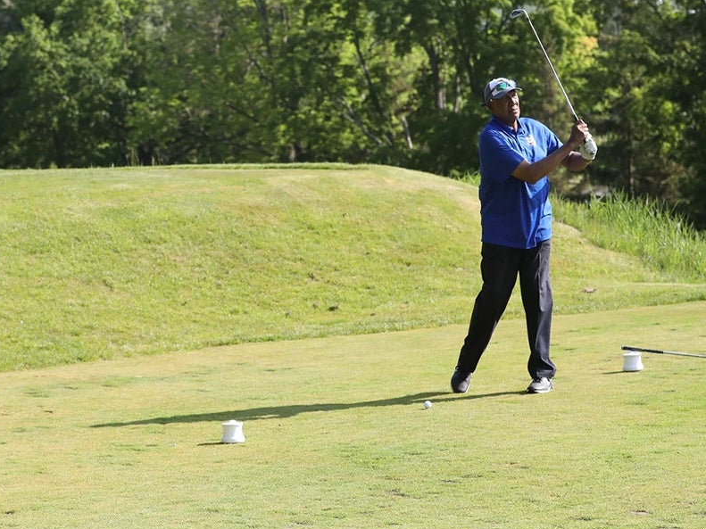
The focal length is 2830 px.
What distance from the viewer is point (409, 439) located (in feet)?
50.5

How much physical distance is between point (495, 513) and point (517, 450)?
2.64 meters

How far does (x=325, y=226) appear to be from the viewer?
42.8 meters

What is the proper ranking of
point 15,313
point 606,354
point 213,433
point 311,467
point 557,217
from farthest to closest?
point 557,217
point 15,313
point 606,354
point 213,433
point 311,467

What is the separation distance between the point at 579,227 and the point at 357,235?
5.66 m

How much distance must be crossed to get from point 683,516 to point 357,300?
2607cm

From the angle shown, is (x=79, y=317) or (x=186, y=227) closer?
(x=79, y=317)

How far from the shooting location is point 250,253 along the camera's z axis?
130 ft

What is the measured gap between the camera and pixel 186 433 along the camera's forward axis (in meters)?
17.0

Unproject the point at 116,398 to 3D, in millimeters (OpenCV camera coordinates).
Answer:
(-1745, 988, 20851)

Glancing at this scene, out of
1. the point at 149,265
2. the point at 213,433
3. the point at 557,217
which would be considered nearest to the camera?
the point at 213,433

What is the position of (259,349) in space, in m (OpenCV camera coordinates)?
(-0.91, 0.82, 27.32)

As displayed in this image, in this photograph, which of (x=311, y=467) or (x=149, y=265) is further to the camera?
(x=149, y=265)

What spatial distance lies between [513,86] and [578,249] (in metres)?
25.1

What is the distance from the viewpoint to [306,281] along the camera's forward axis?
3819 centimetres

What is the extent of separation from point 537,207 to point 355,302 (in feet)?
59.1

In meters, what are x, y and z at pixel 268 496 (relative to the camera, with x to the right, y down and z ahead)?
(-0.38, 1.05, 12.85)

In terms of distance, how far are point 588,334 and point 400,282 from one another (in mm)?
13534

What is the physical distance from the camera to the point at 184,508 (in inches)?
492

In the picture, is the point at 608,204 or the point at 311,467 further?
the point at 608,204

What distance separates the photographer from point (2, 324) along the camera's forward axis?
3096cm

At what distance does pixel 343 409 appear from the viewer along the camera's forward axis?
59.7ft

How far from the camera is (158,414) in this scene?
61.7 ft
